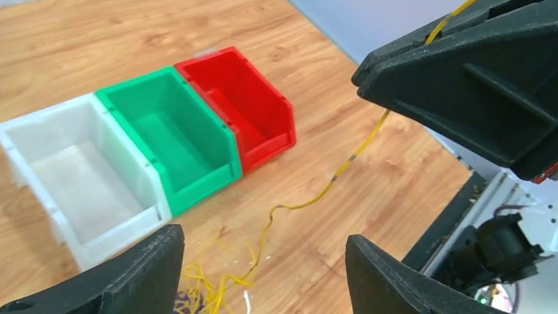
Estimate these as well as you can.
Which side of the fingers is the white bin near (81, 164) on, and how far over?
Left: 24.6 centimetres.

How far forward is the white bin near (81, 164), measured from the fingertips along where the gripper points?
Around 27.1 centimetres.

